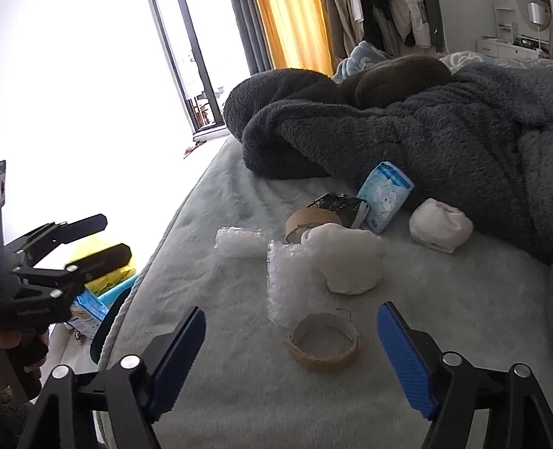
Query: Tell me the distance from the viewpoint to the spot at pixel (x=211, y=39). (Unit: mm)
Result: 1903 millimetres
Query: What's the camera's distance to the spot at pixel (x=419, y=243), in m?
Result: 0.264 metres
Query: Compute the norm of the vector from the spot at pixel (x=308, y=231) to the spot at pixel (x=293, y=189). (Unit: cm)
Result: 19.0 centimetres
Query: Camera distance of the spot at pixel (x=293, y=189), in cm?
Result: 41.6 centimetres
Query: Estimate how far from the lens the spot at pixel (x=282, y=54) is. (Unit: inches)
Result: 65.9 inches
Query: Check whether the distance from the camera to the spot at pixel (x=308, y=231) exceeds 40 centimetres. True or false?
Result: false
